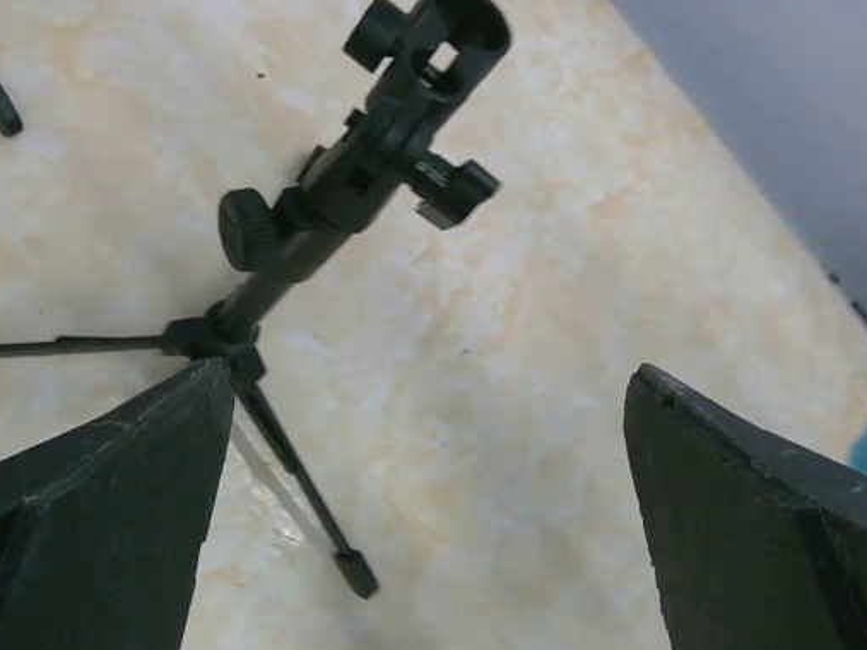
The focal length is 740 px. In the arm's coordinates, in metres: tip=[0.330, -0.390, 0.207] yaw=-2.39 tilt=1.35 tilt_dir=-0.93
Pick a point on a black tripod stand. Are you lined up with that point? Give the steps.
Black tripod stand: pixel (284, 236)
Going straight down, the gripper lands at: (217, 517)
Offset right in the picture ≈ -0.021 m, ignoring height (the point only appears right of the landing spot because of the viewpoint)
Offset up in the picture ≈ 0.048 m
Picture right, in the arm's axes = (cos(yaw), sin(yaw)) = (cos(-2.39), sin(-2.39)) = (-0.731, -0.683)
Picture up, in the arm's axes = (-sin(yaw), cos(yaw)) = (0.683, -0.731)
Move = offset right × picture right + offset up × picture up = -0.021 × (-0.731, -0.683) + 0.048 × (0.683, -0.731) = (0.048, -0.021) m
Goal = tip + move = (0.330, -0.390) + (0.048, -0.021) = (0.378, -0.411) m
Distance to move = √(0.048² + (-0.021)²) = 0.052 m
Lined up (within 0.02 m)? 0.052 ≥ 0.02, so no
